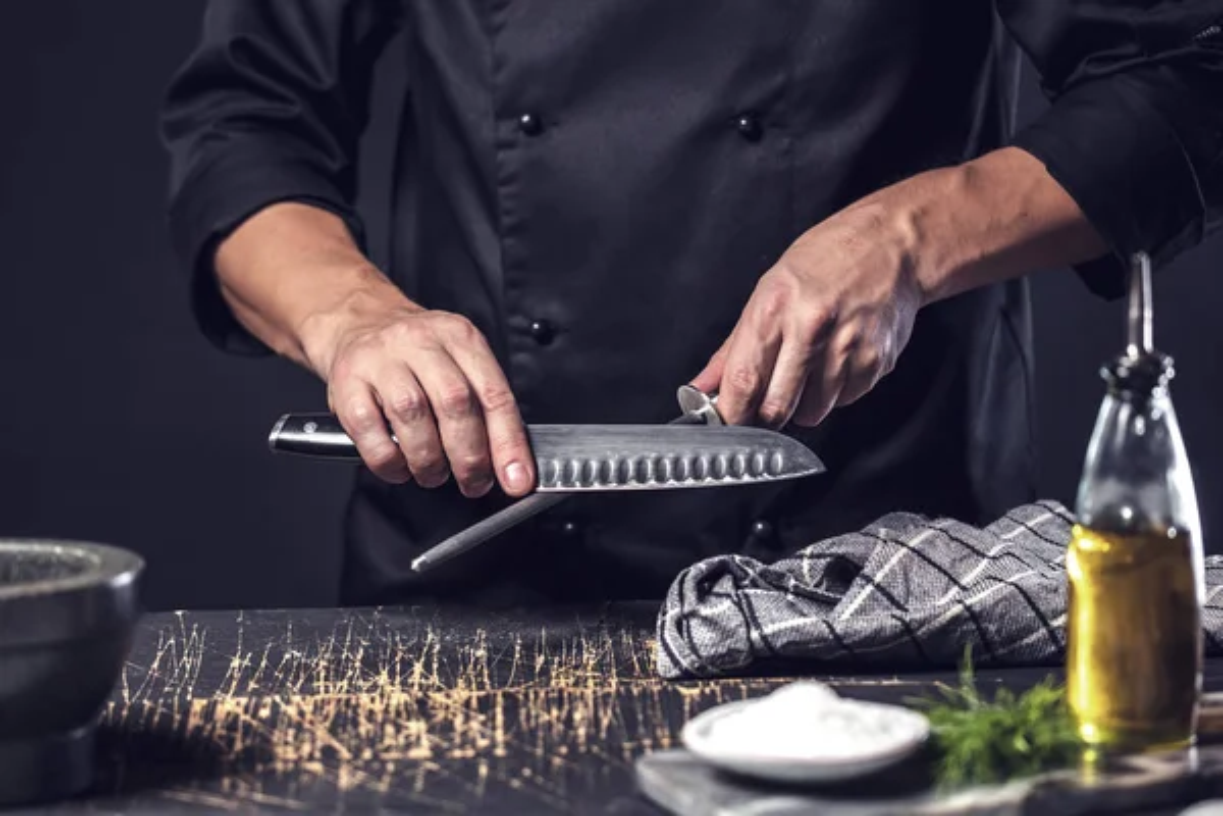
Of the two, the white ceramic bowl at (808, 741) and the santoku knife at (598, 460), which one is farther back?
It's the santoku knife.
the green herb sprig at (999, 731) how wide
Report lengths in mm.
Looks like 68 mm.
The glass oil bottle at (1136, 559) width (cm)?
Somewhere near 6.4 cm.
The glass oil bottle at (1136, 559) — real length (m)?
Approximately 0.236 m.
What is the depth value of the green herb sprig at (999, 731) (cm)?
About 145.1 cm.
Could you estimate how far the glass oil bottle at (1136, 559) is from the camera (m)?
Roughly 1.483 m.
